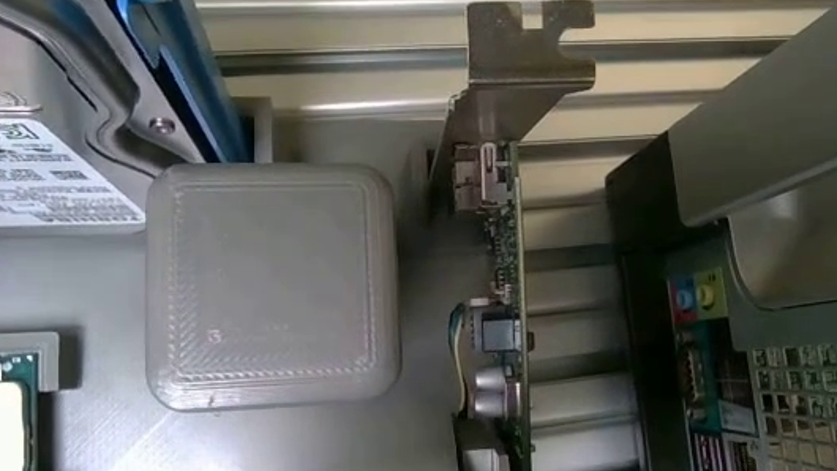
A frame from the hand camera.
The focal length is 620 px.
Input: If a pointer landed on the grey square block at (272,290) when it was meant for the silver metal bracket, which direction would correct it, right or left?
Output: Right
Input: Shove the grey square block at (272,290) away from the silver metal bracket: does it go left or right in this picture?
Output: Left
Input: Sorting the silver metal bracket and the grey square block at (272,290) by pixel row counted from the top, smallest first, which ends up first in the list: the silver metal bracket or the grey square block at (272,290)?
Output: The silver metal bracket
